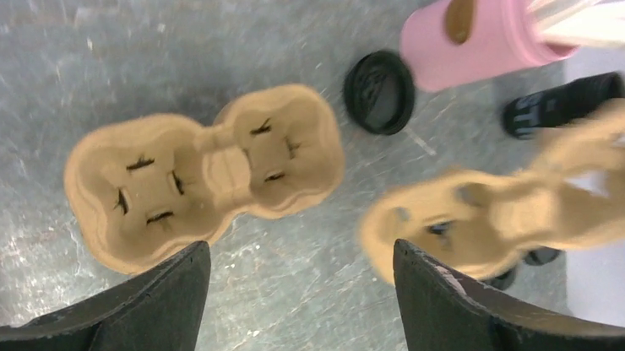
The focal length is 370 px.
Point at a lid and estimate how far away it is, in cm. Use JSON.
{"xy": [379, 91], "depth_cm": 41.7}
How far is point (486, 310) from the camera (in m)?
0.078
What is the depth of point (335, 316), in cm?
43.2
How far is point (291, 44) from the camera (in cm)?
38.0
